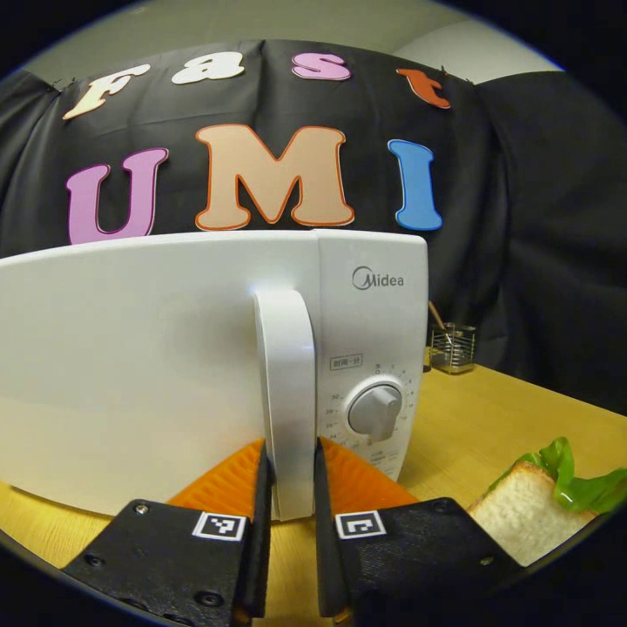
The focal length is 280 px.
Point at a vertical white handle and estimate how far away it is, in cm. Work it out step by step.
Location: (286, 382)
Endpoints: (264, 402), (315, 397)
Size in the image = √((315 - 264)² + (402 - 397)²) = 51 px
True size ≈ 2.0 cm
Distance from the camera = focal length · true size / size in the image = 280 · 2.0 / 51 = 11.0 cm
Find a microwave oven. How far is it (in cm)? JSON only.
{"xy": [116, 366], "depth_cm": 11.4}
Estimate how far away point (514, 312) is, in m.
0.676
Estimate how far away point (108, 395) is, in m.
0.114
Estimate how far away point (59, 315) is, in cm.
10.3
